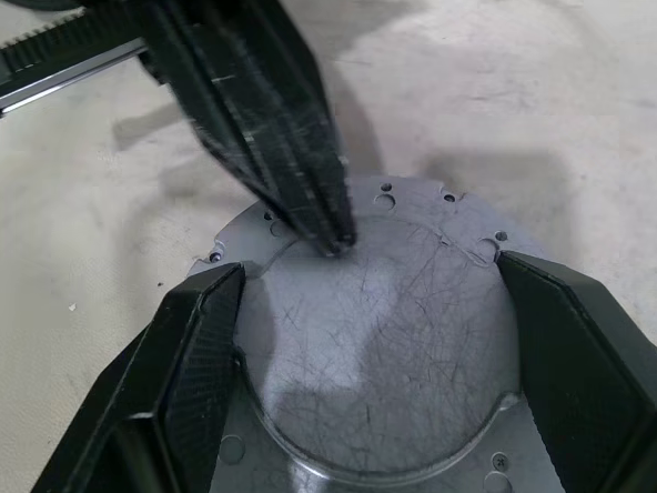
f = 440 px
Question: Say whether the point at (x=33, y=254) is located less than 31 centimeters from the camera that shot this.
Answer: yes

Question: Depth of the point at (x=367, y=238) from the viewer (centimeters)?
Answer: 10.6

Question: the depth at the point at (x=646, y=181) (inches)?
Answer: 5.4

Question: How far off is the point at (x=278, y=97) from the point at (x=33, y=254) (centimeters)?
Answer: 10.0

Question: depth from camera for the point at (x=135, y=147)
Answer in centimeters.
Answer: 14.8

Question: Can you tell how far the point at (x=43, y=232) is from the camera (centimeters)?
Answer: 13.9

